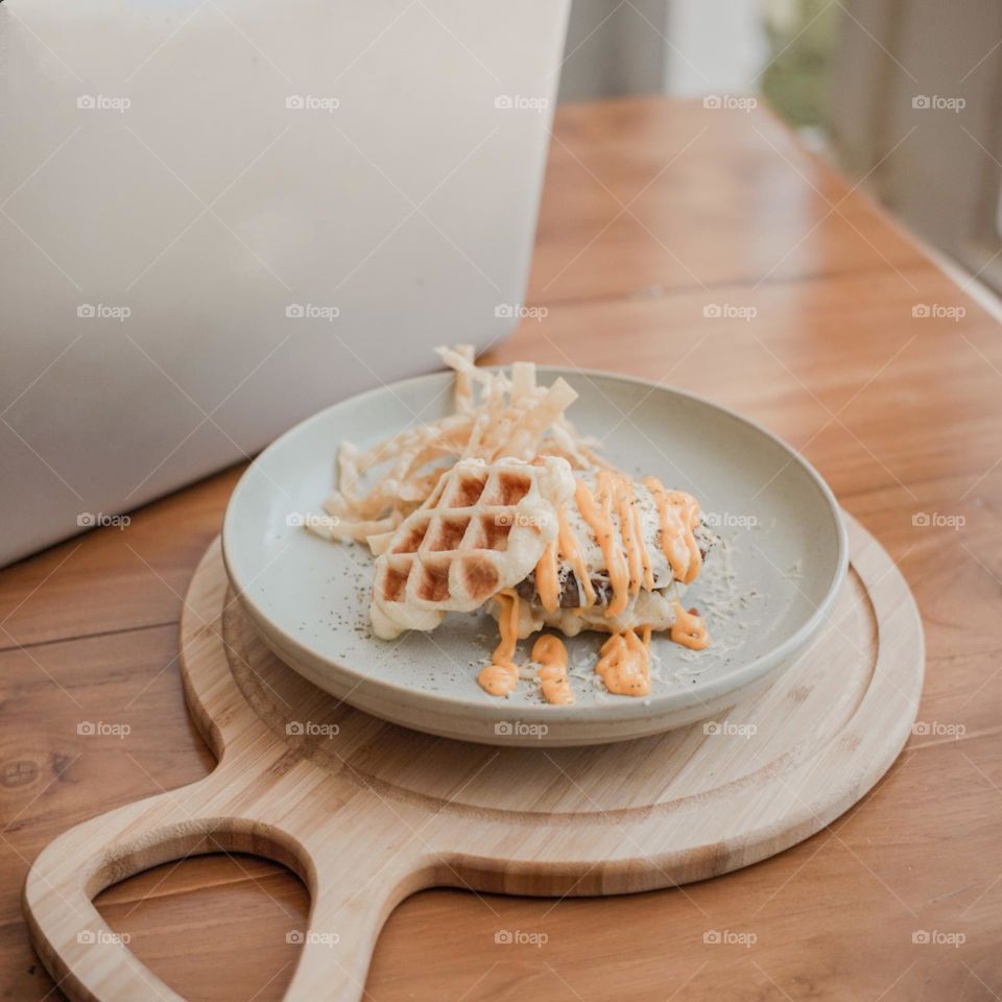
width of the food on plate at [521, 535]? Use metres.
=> 0.144 m
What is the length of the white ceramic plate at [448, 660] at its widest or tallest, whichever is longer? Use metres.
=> 0.226 m
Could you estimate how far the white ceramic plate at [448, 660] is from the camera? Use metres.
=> 0.652 m
